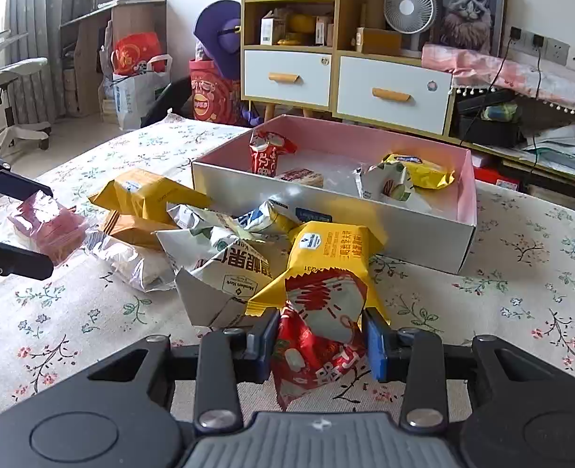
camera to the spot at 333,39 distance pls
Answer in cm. 100.7 centimetres
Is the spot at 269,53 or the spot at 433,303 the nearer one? The spot at 433,303
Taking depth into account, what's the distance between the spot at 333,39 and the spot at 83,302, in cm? 107.5 centimetres
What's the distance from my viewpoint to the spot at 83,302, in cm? 22.8 centimetres
